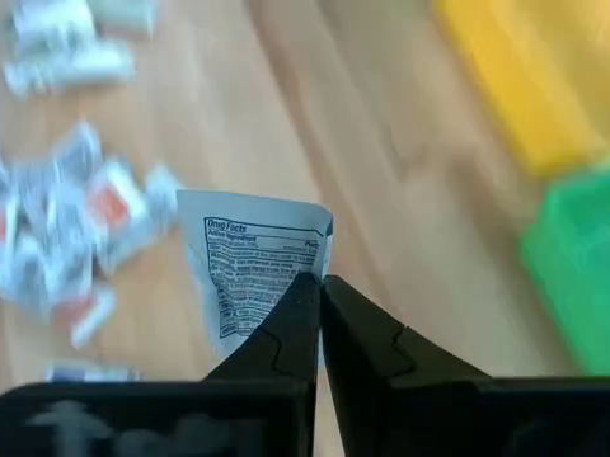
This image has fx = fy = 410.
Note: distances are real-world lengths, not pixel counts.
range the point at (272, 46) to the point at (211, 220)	17.2 cm
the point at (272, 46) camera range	24.4 cm
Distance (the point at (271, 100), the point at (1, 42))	17.4 cm
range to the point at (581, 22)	24.3 cm
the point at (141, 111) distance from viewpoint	23.4 cm
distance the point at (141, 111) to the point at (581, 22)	26.1 cm
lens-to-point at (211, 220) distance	10.9 cm
